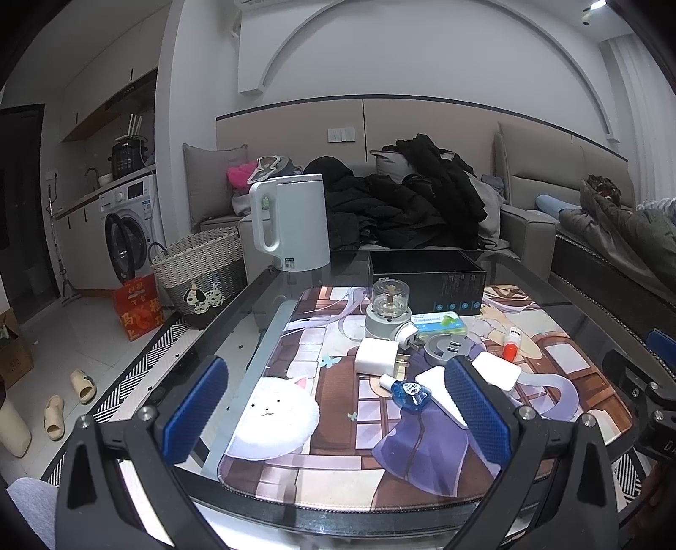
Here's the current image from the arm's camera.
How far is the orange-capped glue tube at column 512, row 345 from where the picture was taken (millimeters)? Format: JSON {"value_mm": 255}
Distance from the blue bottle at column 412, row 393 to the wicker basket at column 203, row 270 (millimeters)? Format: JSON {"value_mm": 1071}
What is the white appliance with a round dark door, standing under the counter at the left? A washing machine
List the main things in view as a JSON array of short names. ["white kettle", "black box", "printed mat", "glass table", "woven basket", "red bag", "washing machine", "slippers", "sofa", "dark clothes", "cushion", "red and white tube", "gripper with blue pads"]
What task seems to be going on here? A gripper with blue pads is reaching toward small items on a table, probably to pick one up.
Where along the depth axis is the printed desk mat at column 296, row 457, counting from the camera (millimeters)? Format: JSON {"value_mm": 176}
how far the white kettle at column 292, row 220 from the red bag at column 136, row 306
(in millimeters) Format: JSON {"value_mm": 1111}
